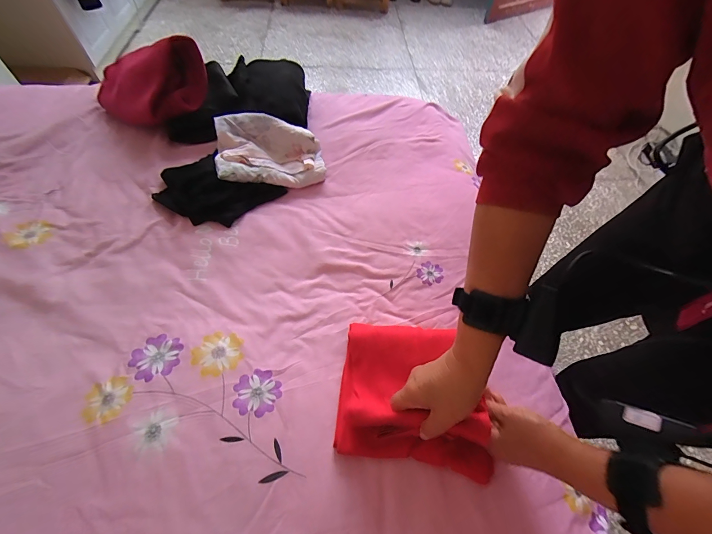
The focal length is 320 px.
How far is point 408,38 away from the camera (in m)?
2.104

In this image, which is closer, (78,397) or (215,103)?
(78,397)

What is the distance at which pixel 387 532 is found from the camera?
1.246ft

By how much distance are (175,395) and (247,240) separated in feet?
0.921

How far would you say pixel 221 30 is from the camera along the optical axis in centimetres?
191.5

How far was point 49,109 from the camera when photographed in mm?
713

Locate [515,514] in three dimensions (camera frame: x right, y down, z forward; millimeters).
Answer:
(197, 304, 399)

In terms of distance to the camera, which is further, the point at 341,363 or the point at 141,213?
the point at 141,213

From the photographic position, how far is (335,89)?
5.944 ft

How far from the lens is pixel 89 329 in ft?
1.596

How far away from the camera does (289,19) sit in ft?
6.877

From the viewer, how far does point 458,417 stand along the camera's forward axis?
341 millimetres

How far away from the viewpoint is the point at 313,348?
0.493m

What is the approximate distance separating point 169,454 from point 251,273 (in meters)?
0.282

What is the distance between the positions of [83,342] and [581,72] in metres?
0.657

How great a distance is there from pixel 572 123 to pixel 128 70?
2.757ft

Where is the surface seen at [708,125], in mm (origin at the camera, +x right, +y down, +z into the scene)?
(241, -96, 221)

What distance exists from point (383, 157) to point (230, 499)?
66.9 cm

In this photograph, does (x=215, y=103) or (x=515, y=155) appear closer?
(x=515, y=155)

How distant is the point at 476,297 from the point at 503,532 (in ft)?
0.992

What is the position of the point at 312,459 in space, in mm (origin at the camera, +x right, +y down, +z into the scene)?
(-55, 241, 404)

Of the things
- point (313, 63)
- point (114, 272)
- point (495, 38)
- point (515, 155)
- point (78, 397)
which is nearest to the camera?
point (515, 155)

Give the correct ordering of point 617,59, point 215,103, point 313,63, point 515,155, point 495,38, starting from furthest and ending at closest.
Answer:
point 495,38
point 313,63
point 215,103
point 515,155
point 617,59
